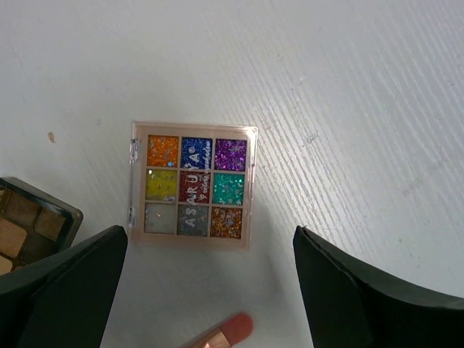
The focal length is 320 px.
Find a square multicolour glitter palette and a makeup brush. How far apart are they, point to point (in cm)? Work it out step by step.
Square multicolour glitter palette: pixel (192, 170), depth: about 18.2 cm
Makeup brush: pixel (237, 328), depth: about 18.8 cm
Offset across the image: about 9.6 cm
Depth offset = 18.8 - 18.2 = 0.6 cm
Distance = sqrt(offset across the image^2 + depth offset^2) = sqrt(9.6^2 + 0.6^2) = 9.6 cm
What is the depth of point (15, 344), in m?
0.071
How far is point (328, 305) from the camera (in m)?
0.103
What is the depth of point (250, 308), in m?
0.189
